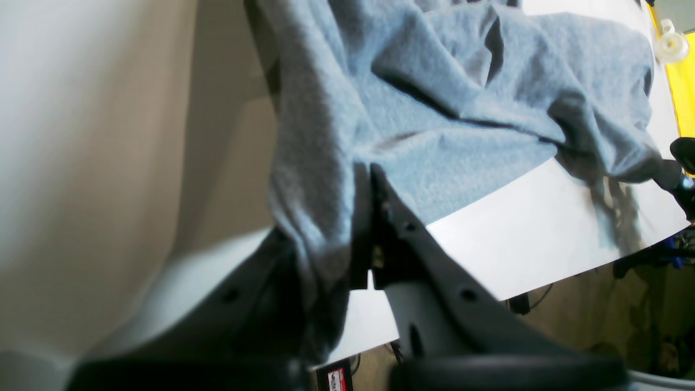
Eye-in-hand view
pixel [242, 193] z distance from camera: 19 centimeters
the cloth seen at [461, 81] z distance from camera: 23 centimeters
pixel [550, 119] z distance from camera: 34 centimeters
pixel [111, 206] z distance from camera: 16 centimeters
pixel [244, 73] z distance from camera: 20 centimeters
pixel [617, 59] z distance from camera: 38 centimeters
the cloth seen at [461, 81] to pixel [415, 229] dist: 19 centimeters
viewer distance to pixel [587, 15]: 41 centimeters
